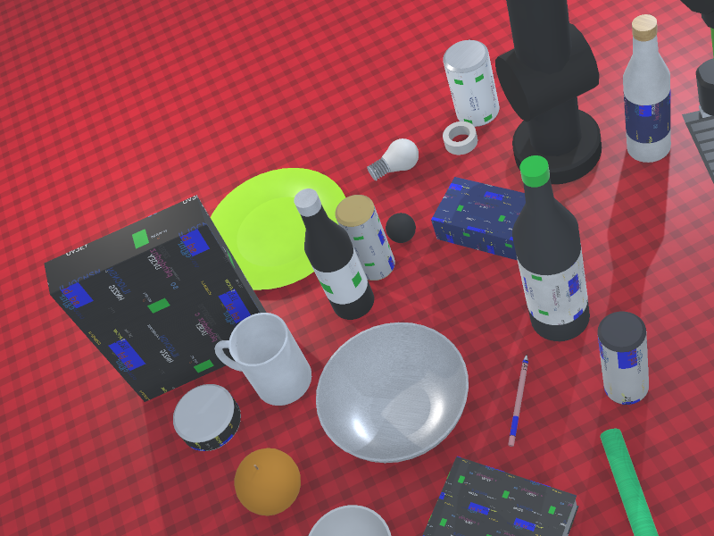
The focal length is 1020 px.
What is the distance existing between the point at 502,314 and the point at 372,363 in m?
0.18

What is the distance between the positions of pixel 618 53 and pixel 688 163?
24.7cm

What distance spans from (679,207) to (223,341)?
635 millimetres

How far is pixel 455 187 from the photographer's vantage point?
1.43 meters

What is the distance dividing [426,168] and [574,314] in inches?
14.80

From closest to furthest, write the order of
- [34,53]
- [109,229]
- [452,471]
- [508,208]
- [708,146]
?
[708,146] < [452,471] < [508,208] < [109,229] < [34,53]

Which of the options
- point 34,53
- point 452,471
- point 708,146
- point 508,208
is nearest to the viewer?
point 708,146

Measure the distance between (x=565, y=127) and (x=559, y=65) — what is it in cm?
11.4

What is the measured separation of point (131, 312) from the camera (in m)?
1.27

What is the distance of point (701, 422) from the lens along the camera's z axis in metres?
1.20

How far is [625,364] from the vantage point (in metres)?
1.15

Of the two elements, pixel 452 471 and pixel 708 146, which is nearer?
pixel 708 146

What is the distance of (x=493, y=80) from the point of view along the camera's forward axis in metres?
1.50

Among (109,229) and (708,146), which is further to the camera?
(109,229)

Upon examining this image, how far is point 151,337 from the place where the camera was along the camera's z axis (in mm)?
1315

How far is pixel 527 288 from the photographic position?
4.061ft

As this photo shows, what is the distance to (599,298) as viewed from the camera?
132.5 cm

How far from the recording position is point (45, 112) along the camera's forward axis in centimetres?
183.3

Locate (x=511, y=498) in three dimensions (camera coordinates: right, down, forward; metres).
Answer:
(0.177, 0.263, 1.167)

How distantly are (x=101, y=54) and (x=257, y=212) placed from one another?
0.56m

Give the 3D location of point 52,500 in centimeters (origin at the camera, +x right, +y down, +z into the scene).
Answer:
(-40.5, 30.9, 135.7)

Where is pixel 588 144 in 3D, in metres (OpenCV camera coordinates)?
(0.325, -0.173, 1.431)

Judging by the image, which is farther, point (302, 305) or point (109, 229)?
point (109, 229)
